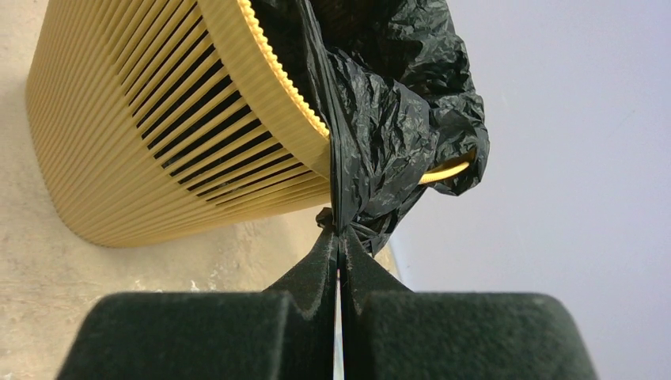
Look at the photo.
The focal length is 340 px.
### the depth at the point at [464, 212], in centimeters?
~65.5 cm

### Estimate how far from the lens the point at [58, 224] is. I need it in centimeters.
~29.4 cm

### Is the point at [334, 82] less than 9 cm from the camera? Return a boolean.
false

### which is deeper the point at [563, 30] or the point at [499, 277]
the point at [499, 277]

